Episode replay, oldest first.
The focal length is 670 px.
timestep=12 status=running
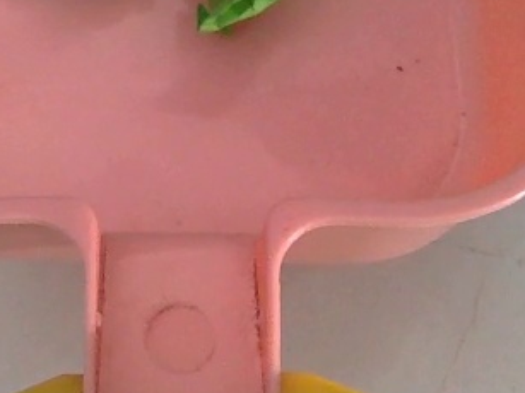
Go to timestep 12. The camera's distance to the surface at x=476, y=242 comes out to 7.2 inches.
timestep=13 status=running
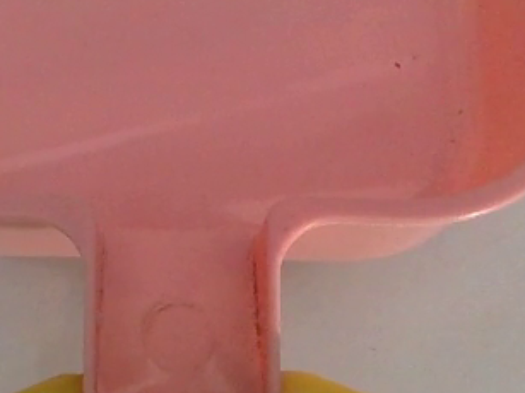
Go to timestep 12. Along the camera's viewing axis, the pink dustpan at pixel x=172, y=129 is 5.4 inches out.
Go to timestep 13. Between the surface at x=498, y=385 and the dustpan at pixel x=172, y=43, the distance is 4.2 inches.
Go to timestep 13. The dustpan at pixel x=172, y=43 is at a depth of 5.6 inches.
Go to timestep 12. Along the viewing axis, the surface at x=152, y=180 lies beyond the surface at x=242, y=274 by 1.6 inches.
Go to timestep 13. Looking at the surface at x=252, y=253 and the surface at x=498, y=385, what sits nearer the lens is the surface at x=252, y=253.
